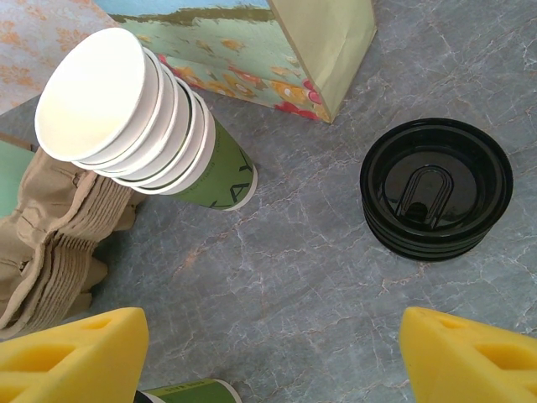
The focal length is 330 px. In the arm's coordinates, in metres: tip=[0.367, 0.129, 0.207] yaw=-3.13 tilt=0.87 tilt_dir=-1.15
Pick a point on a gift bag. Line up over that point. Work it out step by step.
Gift bag: pixel (319, 50)
Going straight down, the gripper lands at: (375, 313)
Offset right in the image ≈ -0.010 m
Offset up in the image ≈ 0.190 m
Image right, in the arm's axes = (cos(yaw), sin(yaw)) = (cos(-3.13), sin(-3.13)) = (-1.000, -0.012)
Image up, in the arm's axes = (-sin(yaw), cos(yaw)) = (0.012, -1.000)
Move = offset right · image right + offset up · image up = -0.010 · (-1.000, -0.012) + 0.190 · (0.012, -1.000) = (0.012, -0.190) m
Goal = tip + move = (0.367, 0.129) + (0.012, -0.190) = (0.379, -0.061) m
Distance to move = √(0.012² + (-0.190)²) = 0.190 m
Lined up before the move (within 0.02 m)? 0.190 ≥ 0.02, so no
